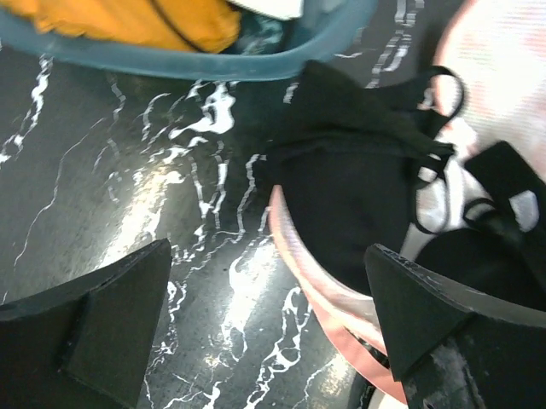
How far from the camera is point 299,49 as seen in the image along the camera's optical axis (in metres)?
0.193

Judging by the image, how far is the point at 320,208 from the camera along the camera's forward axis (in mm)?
219

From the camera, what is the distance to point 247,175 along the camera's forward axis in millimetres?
270

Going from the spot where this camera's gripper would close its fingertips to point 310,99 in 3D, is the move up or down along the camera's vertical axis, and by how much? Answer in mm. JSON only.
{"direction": "up", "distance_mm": 81}

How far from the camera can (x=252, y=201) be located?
0.892 feet

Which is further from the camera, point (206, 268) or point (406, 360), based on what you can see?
point (206, 268)

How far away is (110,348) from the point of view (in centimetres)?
9.3

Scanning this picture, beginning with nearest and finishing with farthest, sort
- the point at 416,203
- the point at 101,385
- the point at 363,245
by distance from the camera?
1. the point at 101,385
2. the point at 363,245
3. the point at 416,203

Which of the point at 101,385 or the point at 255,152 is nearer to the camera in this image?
the point at 101,385

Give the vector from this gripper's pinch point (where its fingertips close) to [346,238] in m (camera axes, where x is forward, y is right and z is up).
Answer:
(0.082, 0.052, -0.002)

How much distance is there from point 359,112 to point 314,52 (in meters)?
0.044

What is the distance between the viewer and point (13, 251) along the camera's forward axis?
0.250m

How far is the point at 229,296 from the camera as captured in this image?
27.6 cm

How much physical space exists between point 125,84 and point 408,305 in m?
0.248

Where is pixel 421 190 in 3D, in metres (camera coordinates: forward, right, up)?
(0.257, 0.114, 0.013)

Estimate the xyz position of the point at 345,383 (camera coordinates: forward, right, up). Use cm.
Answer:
(29.8, 6.5, -15.9)

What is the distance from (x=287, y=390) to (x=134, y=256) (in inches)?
9.15

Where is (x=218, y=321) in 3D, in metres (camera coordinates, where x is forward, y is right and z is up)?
(0.277, -0.046, -0.095)

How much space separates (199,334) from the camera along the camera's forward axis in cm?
27.6

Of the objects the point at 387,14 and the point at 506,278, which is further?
the point at 387,14

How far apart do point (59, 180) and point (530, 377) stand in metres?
0.288

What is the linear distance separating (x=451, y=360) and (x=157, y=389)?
10.64 inches

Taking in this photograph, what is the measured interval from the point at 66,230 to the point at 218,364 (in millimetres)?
164

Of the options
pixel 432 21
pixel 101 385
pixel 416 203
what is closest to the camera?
pixel 101 385

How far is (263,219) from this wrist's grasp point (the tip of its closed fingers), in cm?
12.6

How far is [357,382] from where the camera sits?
300 millimetres

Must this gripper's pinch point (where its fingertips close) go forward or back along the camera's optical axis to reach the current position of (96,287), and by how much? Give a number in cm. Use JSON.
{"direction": "back", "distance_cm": 6.0}
